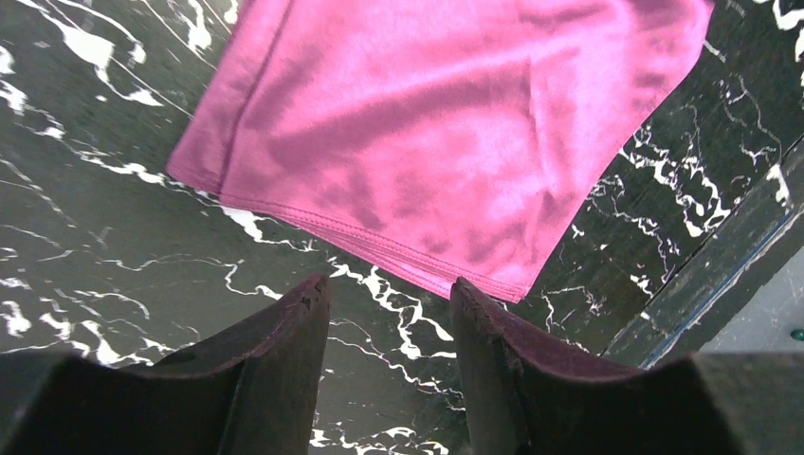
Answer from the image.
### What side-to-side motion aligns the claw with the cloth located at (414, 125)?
Roughly 1.4 cm right.

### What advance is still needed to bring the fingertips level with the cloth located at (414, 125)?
About 12.4 cm along the axis.

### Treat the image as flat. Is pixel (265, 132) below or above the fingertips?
Pixel (265, 132) appears above the fingertips in the image.

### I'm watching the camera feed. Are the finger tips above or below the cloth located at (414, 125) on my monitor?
In the picture, the finger tips are below the cloth located at (414, 125).

